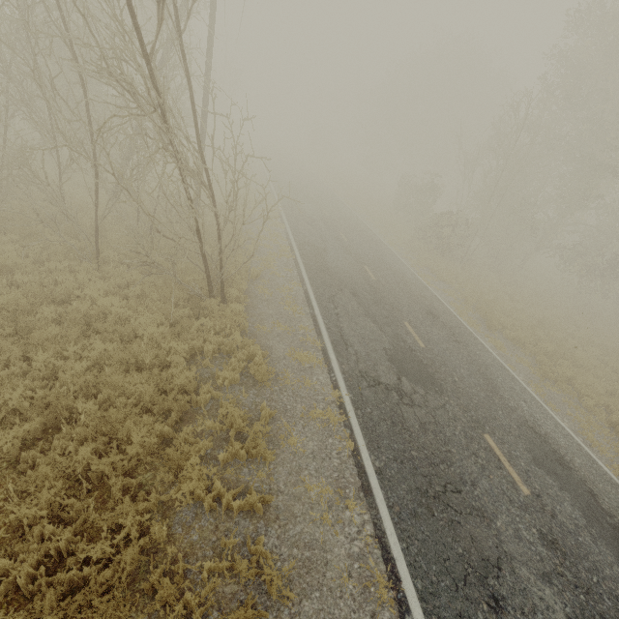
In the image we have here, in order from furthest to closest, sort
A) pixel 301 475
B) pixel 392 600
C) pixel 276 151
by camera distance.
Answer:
pixel 276 151
pixel 301 475
pixel 392 600

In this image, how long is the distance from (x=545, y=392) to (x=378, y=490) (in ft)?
29.3

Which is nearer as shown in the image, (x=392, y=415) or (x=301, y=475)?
(x=301, y=475)

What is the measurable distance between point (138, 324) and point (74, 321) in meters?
1.37

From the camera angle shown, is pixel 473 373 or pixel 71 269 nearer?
pixel 71 269

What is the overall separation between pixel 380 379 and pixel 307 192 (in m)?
22.9

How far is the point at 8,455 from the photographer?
16.6ft

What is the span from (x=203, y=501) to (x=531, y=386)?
1150cm

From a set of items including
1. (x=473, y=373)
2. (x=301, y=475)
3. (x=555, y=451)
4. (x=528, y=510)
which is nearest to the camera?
(x=301, y=475)

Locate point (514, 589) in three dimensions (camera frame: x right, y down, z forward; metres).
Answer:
(3.42, 4.69, 5.18)

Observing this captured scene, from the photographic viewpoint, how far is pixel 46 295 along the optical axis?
26.8ft

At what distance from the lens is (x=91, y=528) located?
4660 mm

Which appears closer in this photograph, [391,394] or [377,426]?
[377,426]

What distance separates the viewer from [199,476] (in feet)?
17.0

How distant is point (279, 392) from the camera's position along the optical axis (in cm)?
769

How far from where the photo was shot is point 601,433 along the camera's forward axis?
32.8 ft

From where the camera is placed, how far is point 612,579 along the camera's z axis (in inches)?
227

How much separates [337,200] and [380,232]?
7.22 m

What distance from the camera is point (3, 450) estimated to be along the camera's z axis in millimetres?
4637

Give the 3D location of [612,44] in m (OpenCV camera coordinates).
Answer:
(17.13, -15.00, 17.48)

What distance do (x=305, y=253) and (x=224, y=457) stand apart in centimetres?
1130

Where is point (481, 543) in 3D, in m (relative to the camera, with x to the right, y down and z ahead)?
(3.15, 4.29, 5.69)
